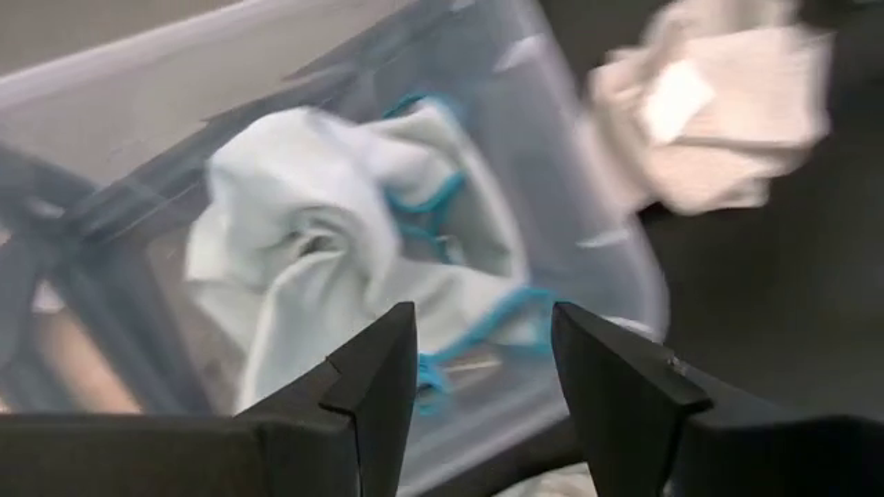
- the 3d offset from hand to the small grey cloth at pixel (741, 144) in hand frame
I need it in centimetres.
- Right: 19.3 cm, up: 2.2 cm, forward: 21.8 cm.
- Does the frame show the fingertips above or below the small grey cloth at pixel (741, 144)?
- Below.
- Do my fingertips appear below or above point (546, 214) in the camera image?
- Below.
